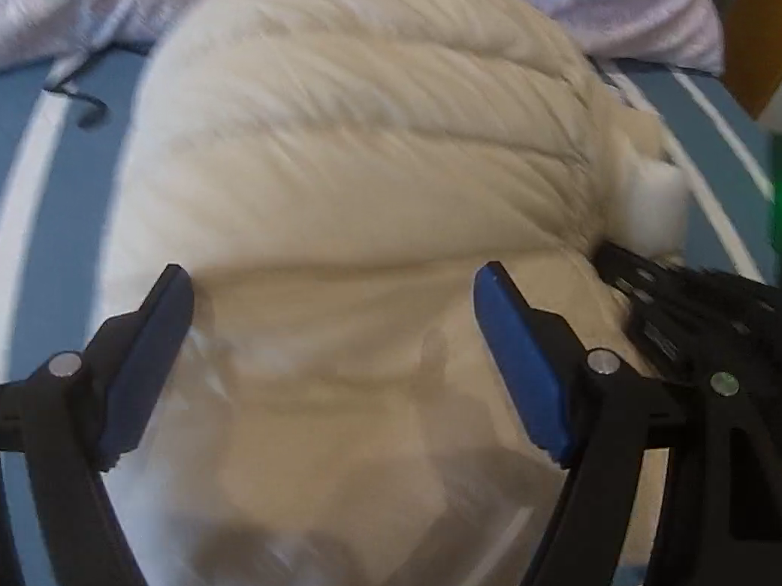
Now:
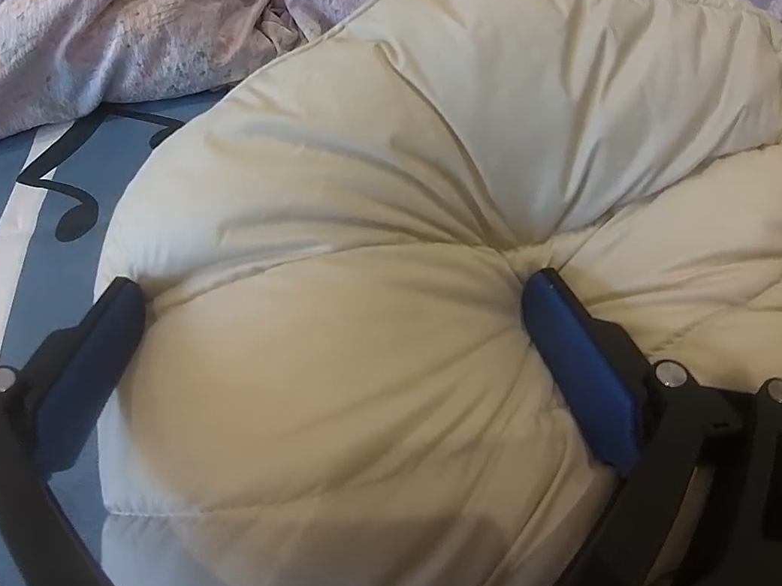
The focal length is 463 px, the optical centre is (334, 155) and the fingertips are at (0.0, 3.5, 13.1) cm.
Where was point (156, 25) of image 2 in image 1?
out of view
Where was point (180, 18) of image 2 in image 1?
out of view
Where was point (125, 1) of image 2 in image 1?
out of view
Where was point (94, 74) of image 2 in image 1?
[108, 20]
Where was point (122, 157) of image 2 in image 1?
[125, 78]
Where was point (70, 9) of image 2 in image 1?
out of view
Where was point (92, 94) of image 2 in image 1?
[104, 34]
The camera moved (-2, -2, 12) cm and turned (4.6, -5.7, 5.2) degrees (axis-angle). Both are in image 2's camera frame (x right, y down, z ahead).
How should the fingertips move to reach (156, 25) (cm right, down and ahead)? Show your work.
Same point in image 1: out of view, so can't triangulate
Depth ~ 22.9 cm
Right of the camera ~ -9.6 cm
Down from the camera ~ -7.0 cm
From the fingertips = (right, down, depth) - fingertips = (-9.6, -7.0, 22.9) - (0.0, 3.5, 13.1) = (-9.6, -10.5, 9.8) cm
Would closing now pinch that exact spot? no
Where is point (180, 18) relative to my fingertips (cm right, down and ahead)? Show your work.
Same point in image 1: out of view, so can't triangulate
Depth ~ 23.3 cm
Right of the camera ~ -8.4 cm
Down from the camera ~ -7.4 cm
From the fingertips = (right, down, depth) - fingertips = (-8.4, -7.4, 23.3) - (0.0, 3.5, 13.1) = (-8.4, -10.9, 10.2) cm
Would closing now pinch that exact spot? no
